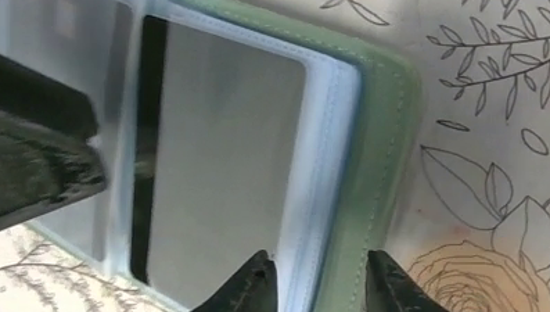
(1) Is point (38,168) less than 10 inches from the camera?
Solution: Yes.
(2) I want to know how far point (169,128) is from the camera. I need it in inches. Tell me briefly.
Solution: About 6.8 inches from the camera.
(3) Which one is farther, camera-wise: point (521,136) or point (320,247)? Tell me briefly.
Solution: Point (320,247), by depth.
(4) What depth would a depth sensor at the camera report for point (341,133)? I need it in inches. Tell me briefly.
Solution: 5.8 inches.
